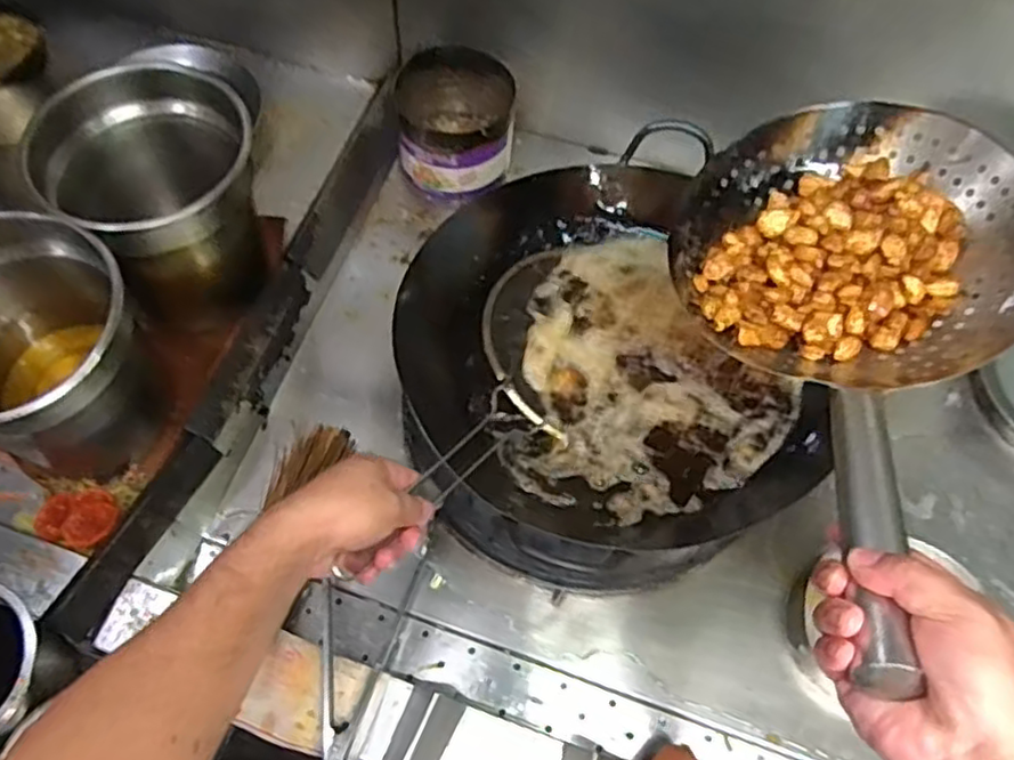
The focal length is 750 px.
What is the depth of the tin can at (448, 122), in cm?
100.3
